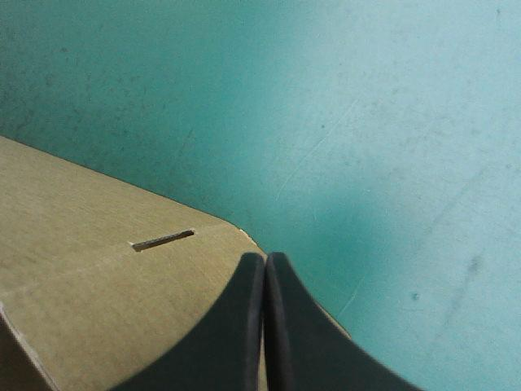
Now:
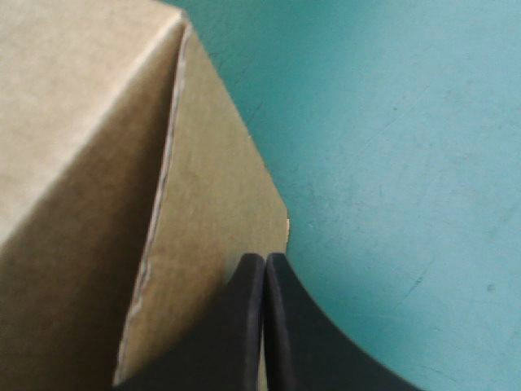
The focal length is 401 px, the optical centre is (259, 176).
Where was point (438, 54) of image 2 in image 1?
[361, 63]
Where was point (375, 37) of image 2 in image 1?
[297, 46]
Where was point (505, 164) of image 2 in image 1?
[431, 176]
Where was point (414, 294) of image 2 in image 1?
[351, 308]
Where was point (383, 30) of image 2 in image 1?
[305, 38]
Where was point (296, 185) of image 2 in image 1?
[235, 212]
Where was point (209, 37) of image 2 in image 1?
[128, 57]
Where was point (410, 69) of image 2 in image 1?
[335, 81]
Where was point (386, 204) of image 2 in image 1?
[320, 225]
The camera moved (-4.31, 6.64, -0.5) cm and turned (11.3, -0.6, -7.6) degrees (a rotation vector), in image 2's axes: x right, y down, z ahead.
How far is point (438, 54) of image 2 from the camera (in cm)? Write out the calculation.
In image 1: (361, 63)
Lens distortion: small
Corrected for the turn = (361, 63) rotated by (-11.3, 0.6, 7.6) degrees = (371, 159)
Shift in y = 159 - 54 = 105 px
Pixels from centre = 159 - 176 = -17 px
Depth = (focal length * move down - pixels from centre * move ahead) / shift = (401 * 6.64 - (-17) * (-0.5)) / 105 = (2662.64 - 8.5) / 105 = 2654.14 / 105 = 25.3 cm
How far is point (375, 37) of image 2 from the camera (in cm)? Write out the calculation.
In image 1: (297, 46)
Lens distortion: small
Corrected for the turn = (297, 46) rotated by (-11.3, 0.6, 7.6) degrees = (311, 135)
Shift in y = 135 - 37 = 98 px
Pixels from centre = 135 - 176 = -41 px
Depth = (focal length * move down - pixels from centre * move ahead) / shift = (401 * 6.64 - (-41) * (-0.5)) / 98 = (2662.64 - 20.5) / 98 = 2642.14 / 98 = 27.0 cm
